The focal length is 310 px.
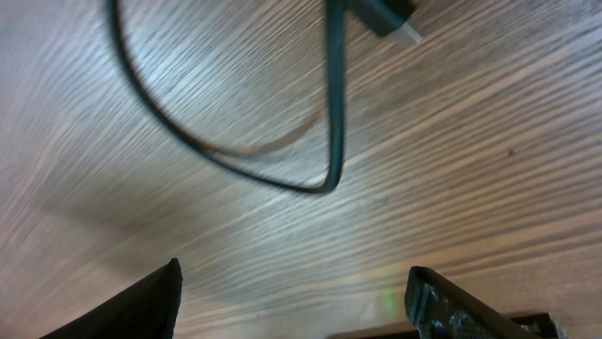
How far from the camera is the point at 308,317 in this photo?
336 millimetres

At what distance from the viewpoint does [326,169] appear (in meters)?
0.185

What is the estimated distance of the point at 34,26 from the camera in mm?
153

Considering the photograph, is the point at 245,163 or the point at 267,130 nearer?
the point at 267,130

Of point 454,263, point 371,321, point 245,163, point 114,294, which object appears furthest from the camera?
point 114,294

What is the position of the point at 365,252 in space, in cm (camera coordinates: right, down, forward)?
(5.2, 6.5, 23.6)

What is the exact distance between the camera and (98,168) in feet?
0.727

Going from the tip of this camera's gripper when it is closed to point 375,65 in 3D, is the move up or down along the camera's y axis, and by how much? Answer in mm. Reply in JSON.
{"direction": "up", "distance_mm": 82}

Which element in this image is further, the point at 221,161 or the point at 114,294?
the point at 114,294

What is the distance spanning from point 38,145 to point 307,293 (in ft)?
0.830

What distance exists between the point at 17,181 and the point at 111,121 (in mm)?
139

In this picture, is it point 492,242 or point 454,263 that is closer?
point 492,242

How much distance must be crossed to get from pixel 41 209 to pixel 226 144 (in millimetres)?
218

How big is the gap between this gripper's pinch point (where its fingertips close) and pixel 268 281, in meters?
0.214

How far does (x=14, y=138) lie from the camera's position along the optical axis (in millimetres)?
215

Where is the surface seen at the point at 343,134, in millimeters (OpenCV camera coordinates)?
(25, -19, 166)

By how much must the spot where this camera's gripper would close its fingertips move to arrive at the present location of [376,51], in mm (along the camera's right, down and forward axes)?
(35, -86, 39)

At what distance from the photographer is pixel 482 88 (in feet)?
0.448

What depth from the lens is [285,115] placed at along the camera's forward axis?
164mm

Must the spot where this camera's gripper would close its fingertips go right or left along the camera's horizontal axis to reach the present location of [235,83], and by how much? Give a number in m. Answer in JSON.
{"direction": "left", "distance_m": 0.032}

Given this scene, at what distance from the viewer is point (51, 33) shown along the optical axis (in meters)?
0.154

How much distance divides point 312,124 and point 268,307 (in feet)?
0.819

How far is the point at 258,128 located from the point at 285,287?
186mm

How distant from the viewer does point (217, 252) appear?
0.274m

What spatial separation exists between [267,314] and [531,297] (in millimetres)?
255

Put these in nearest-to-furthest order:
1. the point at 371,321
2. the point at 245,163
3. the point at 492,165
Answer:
the point at 492,165 → the point at 245,163 → the point at 371,321

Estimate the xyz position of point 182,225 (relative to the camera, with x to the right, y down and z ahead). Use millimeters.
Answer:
(-96, 47, 253)
